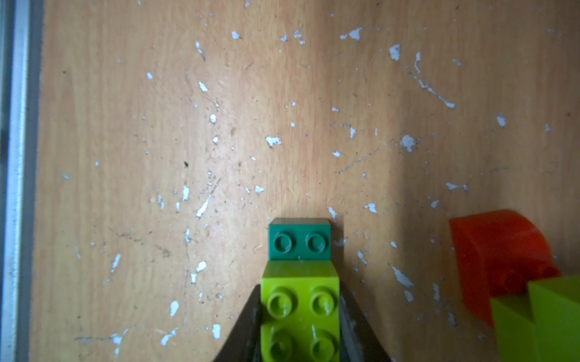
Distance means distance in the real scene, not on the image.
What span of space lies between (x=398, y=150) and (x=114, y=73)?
0.181 metres

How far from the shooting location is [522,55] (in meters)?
0.115

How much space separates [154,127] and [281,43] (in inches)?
3.62

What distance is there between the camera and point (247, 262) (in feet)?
0.396

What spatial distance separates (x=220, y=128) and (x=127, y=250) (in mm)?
91

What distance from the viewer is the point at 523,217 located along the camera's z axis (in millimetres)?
107

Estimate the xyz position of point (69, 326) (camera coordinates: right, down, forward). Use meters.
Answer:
(-0.139, 0.085, 0.126)

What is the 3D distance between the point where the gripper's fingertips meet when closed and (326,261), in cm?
2.1

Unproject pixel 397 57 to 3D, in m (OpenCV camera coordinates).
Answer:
(0.060, -0.066, 0.118)

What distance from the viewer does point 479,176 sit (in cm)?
11.5

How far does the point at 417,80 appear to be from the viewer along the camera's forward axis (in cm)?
11.7

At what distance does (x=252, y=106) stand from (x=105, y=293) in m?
0.141

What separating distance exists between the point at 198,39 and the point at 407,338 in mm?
206

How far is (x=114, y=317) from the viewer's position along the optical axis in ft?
0.409

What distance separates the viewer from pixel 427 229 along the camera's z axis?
0.116m

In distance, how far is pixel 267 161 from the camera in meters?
0.121

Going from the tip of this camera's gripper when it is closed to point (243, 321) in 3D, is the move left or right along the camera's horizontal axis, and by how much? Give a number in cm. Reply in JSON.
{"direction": "left", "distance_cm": 1.8}

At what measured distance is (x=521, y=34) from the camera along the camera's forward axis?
115mm

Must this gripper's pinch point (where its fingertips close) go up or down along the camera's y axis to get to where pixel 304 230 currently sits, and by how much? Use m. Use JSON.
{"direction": "up", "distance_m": 0.027}

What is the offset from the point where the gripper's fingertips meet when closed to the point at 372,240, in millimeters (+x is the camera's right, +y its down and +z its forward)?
(44, -18, 22)

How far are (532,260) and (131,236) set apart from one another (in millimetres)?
215

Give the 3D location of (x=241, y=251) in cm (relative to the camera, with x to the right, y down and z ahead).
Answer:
(-3.1, 4.0, 12.1)
